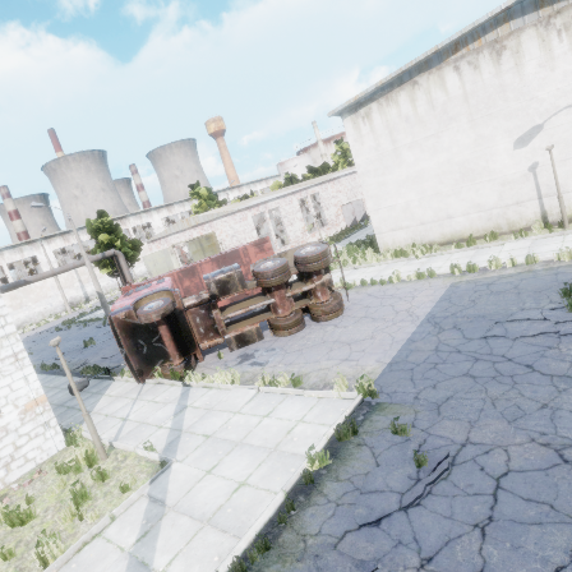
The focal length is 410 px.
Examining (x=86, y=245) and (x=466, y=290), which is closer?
(x=466, y=290)

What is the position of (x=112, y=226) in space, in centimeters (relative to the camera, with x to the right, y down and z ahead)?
(-1658, -566, 3744)

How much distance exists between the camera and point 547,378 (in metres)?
8.23

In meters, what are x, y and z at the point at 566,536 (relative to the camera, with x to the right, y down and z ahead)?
(3.23, 2.92, 5.18)

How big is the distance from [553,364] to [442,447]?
319 cm

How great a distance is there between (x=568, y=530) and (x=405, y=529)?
1.86 m

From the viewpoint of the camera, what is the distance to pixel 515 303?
11.9m

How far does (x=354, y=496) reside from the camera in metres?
6.67

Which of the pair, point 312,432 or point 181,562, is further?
point 312,432

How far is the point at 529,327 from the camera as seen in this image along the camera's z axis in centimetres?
1028

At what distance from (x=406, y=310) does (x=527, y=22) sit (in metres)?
12.3

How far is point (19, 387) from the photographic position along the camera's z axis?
1070 centimetres

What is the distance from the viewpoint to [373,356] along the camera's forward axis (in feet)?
37.1

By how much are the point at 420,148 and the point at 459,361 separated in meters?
13.4

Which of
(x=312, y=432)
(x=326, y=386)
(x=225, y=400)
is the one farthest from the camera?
(x=225, y=400)

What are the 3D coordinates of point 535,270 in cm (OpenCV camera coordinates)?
(793, -53, 1396)

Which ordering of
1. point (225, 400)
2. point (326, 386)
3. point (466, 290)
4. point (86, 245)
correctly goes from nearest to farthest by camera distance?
point (326, 386) → point (225, 400) → point (466, 290) → point (86, 245)

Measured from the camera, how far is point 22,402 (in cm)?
1071

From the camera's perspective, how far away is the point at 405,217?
2157cm

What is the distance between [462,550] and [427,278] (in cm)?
1225

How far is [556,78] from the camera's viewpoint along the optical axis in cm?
1651

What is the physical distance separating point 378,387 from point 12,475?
9789mm
